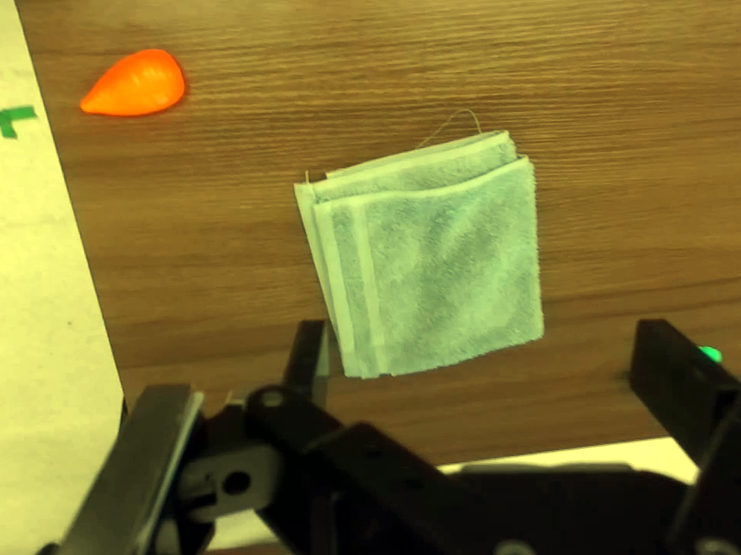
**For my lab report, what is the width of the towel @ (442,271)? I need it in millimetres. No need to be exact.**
181 millimetres

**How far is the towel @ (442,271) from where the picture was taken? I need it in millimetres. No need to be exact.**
460 millimetres

